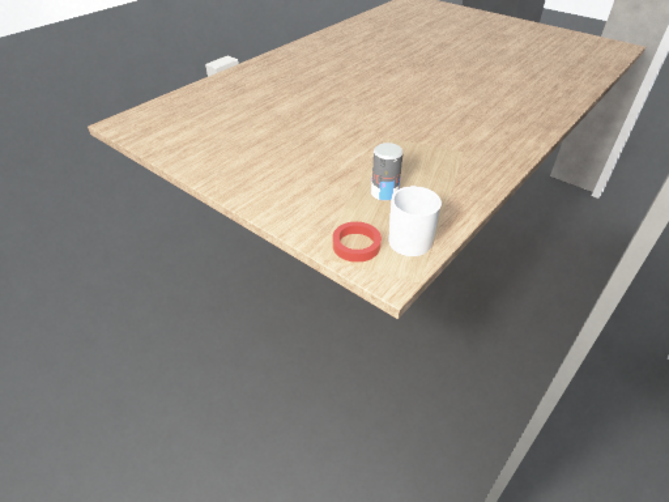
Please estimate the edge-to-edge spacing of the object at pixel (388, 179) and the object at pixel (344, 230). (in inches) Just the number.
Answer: 4.6
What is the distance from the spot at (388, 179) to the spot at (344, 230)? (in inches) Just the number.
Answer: 6.6
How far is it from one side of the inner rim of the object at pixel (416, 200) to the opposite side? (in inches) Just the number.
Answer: 3.6
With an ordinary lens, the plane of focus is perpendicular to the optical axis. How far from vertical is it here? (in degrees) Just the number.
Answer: 43
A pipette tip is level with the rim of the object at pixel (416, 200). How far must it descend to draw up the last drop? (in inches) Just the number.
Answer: 4.1
